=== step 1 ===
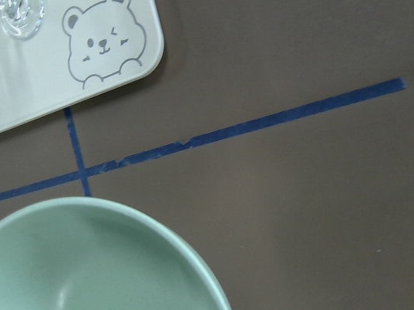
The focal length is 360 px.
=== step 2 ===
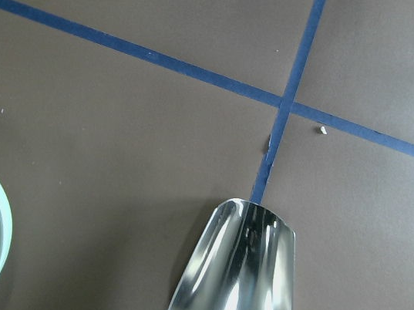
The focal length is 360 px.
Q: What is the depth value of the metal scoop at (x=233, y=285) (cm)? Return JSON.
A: {"result_cm": 27.2}
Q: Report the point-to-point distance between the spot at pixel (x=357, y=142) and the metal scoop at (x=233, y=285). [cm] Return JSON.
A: {"result_cm": 16.4}
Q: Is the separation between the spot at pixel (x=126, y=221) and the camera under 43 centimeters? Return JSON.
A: {"result": true}
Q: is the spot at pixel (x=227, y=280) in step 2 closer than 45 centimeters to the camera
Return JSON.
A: {"result": true}
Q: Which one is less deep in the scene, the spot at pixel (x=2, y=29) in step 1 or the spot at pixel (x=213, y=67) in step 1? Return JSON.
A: {"result": "spot at pixel (x=213, y=67) in step 1"}
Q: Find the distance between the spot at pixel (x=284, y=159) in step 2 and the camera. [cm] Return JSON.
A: {"result_cm": 30.7}
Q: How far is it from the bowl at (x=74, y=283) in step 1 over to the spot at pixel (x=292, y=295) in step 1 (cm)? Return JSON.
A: {"result_cm": 20.0}
